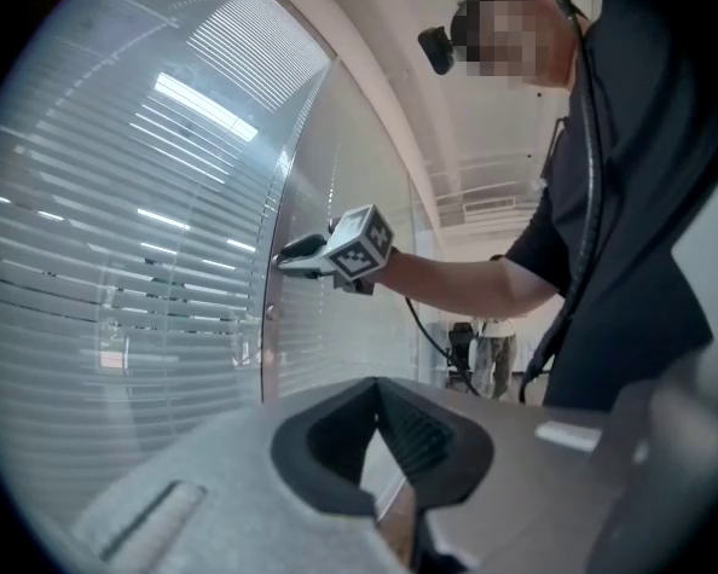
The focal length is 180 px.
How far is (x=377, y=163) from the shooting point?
84.7 centimetres

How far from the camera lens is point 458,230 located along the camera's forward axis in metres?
2.899

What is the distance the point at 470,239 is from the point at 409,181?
92.48 inches

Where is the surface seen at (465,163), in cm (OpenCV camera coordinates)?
(156.8, -183.4, 215.9)

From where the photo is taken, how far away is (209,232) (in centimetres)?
24.6

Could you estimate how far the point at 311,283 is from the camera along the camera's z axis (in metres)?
0.421

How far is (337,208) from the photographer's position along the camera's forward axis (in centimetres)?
53.6

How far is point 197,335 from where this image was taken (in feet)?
0.723

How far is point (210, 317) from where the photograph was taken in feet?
0.790

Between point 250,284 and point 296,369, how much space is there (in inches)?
7.75

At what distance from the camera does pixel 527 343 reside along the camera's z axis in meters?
2.145

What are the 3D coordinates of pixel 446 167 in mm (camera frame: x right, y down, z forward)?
(1317, -1825, 2317)

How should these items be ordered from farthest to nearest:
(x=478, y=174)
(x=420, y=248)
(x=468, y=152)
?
(x=478, y=174) → (x=468, y=152) → (x=420, y=248)

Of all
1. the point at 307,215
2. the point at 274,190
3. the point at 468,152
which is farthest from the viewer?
the point at 468,152

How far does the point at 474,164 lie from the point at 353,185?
2.712 meters

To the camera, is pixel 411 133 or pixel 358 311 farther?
pixel 411 133

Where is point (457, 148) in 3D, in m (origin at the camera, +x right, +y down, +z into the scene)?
(1.337, -1.919, 1.958)

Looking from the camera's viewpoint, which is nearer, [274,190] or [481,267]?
[481,267]

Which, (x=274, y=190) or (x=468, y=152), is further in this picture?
(x=468, y=152)

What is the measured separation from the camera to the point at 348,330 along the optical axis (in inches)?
20.84

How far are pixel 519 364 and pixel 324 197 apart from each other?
133.87 inches

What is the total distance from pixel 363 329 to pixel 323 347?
0.640ft

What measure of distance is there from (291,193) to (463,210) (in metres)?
3.037
